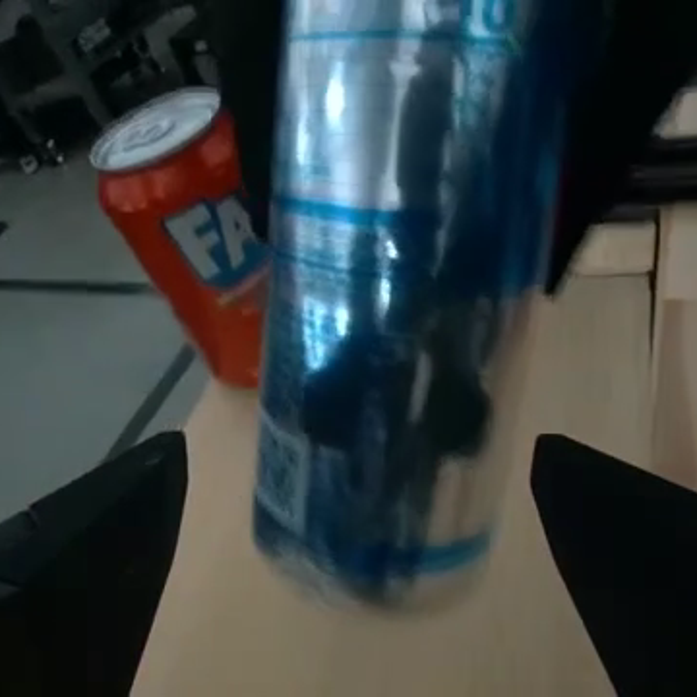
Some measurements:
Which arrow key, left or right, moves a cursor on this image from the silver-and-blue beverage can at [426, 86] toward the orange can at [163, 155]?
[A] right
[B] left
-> B
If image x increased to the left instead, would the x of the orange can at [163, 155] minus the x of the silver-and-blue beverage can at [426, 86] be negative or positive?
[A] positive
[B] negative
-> A
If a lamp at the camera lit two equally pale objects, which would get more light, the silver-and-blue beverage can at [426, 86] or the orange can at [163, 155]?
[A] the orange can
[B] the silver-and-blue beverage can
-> B
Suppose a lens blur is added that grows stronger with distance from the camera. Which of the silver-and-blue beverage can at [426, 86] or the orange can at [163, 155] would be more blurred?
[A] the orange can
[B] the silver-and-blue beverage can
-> A
